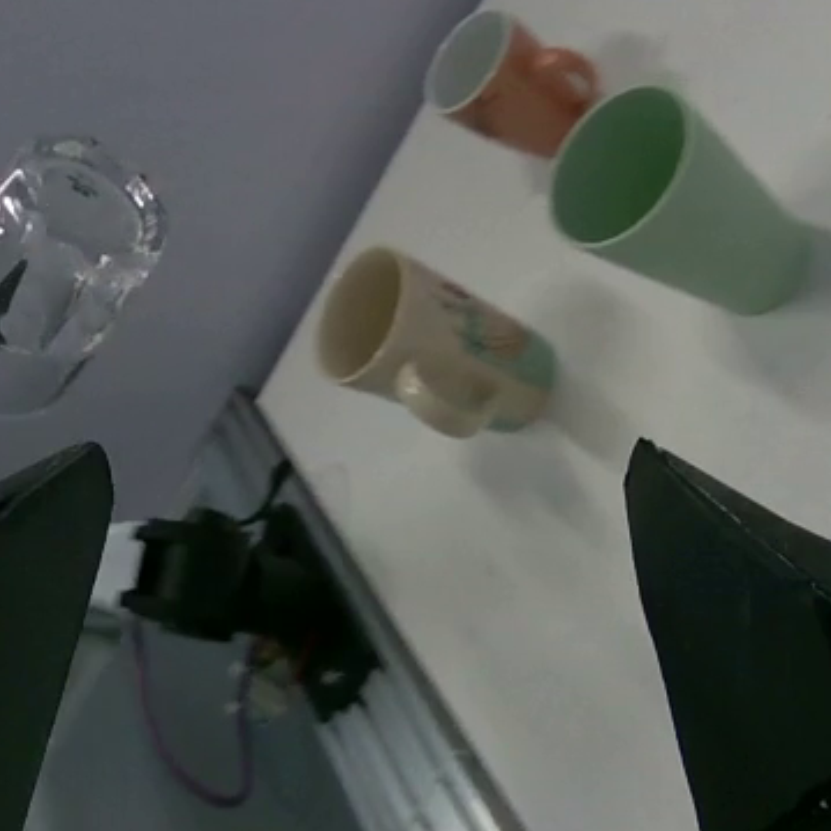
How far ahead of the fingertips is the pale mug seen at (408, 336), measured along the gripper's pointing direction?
About 26.5 cm
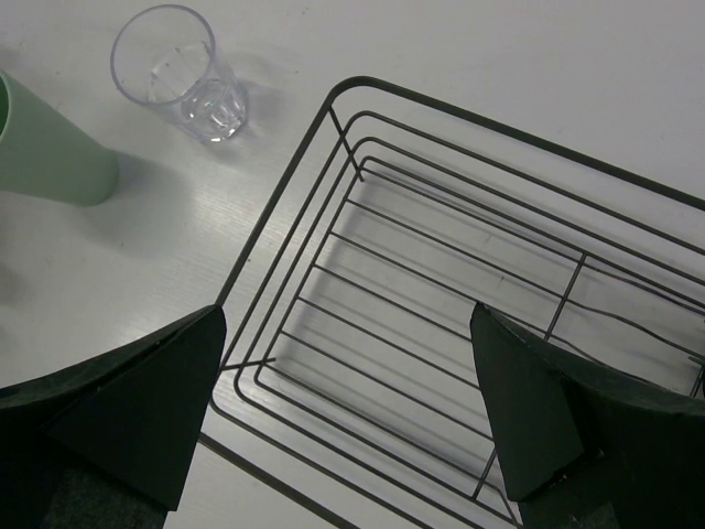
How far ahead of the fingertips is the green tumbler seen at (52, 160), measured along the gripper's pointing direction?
About 18.8 cm
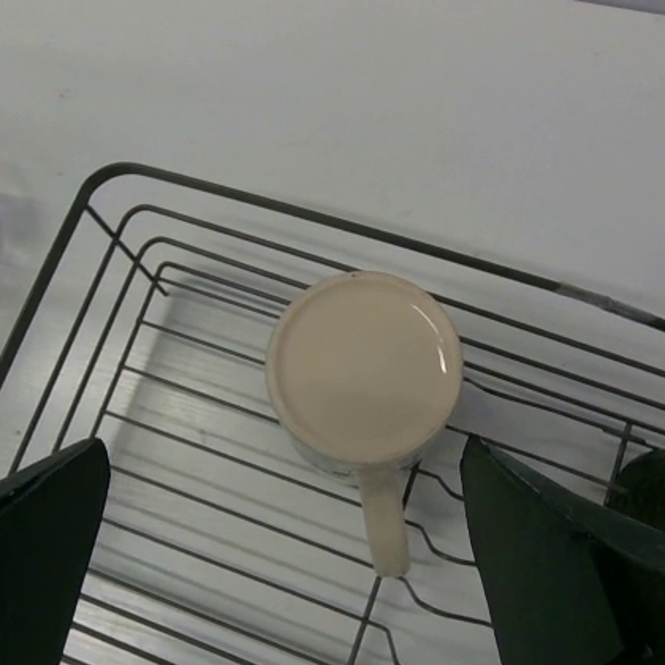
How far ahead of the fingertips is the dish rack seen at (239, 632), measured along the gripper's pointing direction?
About 4.0 cm
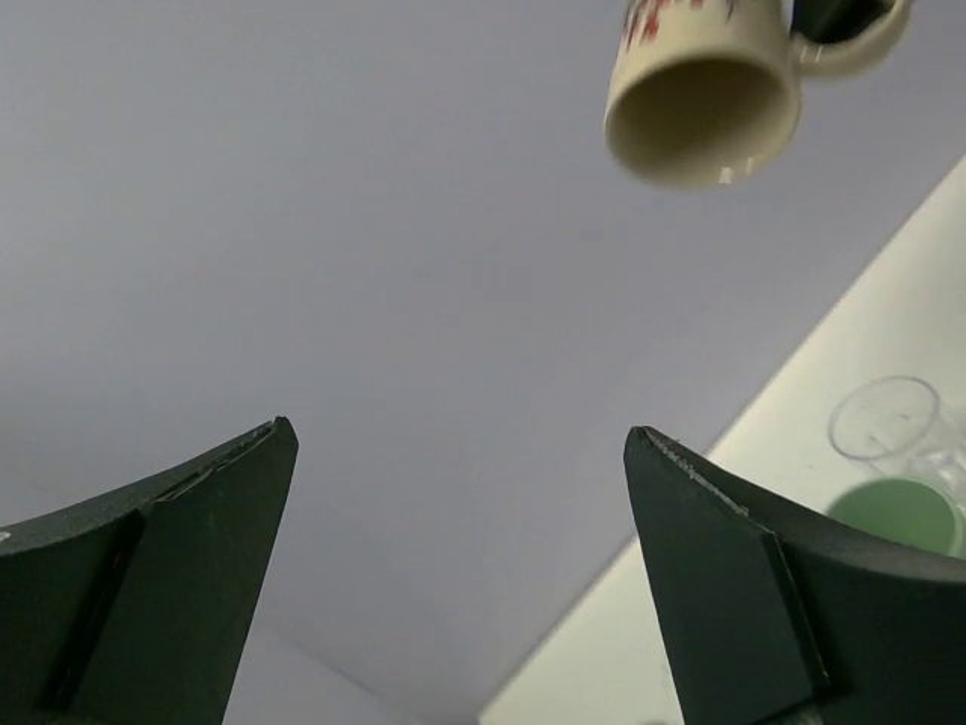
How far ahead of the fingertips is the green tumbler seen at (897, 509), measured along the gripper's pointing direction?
About 9.8 cm
